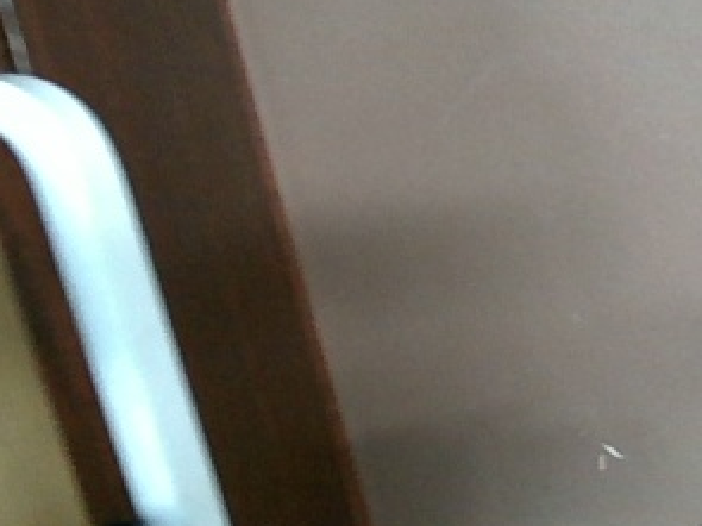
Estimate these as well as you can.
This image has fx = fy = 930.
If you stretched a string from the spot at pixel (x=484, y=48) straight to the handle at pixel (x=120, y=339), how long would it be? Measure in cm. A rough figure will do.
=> Close to 17 cm.
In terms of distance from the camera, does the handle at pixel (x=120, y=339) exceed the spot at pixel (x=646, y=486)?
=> No.
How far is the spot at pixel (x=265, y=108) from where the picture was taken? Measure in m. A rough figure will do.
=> It's roughly 0.30 m from the lens.
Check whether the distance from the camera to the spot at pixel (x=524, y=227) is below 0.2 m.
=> No.
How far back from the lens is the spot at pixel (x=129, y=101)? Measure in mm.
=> It's about 225 mm away.
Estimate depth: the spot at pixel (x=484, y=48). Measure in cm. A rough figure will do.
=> Its depth is about 27 cm.
